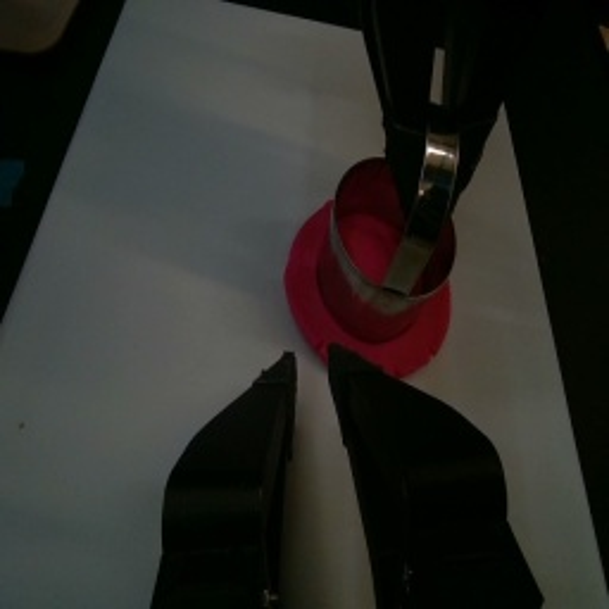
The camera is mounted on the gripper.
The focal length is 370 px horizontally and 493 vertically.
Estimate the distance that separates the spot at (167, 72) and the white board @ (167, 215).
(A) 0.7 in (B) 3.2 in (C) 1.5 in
B
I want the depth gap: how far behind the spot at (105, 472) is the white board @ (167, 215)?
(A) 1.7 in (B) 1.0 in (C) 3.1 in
A
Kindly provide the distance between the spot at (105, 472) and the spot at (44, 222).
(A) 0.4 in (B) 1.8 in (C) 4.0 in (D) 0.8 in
C
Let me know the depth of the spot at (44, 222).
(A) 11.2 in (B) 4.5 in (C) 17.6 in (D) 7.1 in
D
